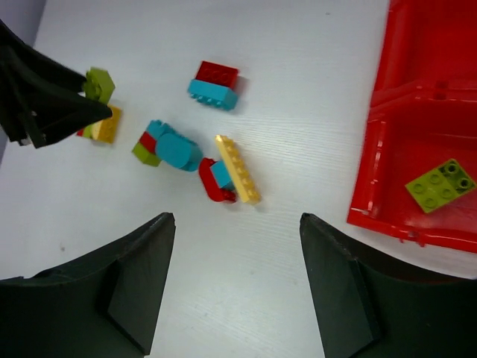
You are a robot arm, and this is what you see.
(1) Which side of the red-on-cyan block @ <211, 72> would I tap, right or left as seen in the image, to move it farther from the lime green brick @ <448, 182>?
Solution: right
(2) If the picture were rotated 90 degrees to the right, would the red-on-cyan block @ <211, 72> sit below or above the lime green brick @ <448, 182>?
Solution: above
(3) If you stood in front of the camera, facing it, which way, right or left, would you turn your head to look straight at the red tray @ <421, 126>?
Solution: left
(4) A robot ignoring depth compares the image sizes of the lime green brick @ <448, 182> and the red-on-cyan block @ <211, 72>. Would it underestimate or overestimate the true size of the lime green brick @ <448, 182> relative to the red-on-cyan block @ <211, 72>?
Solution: overestimate
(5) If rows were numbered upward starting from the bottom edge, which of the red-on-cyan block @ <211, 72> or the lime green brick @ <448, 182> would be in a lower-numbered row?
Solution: the lime green brick
